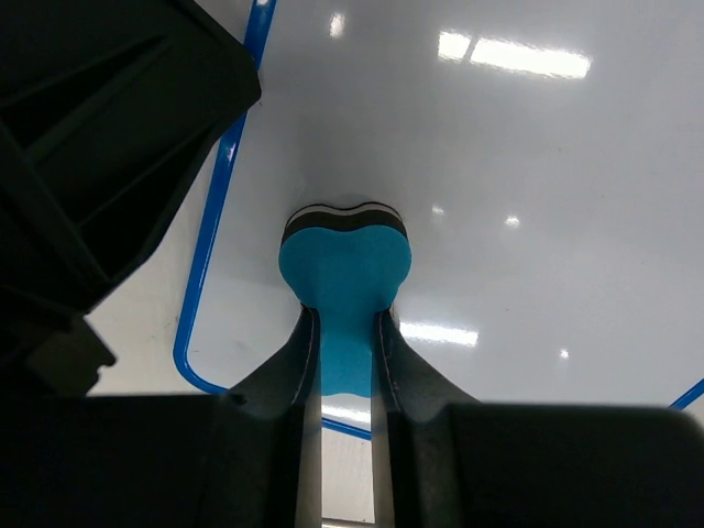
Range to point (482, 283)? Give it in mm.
164
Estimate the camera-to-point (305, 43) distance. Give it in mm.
123
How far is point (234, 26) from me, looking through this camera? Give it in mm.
120
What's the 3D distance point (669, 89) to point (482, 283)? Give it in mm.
83
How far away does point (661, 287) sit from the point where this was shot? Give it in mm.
165
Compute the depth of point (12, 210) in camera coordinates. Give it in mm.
55
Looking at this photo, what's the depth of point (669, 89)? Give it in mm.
129
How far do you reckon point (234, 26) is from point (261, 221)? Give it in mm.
60
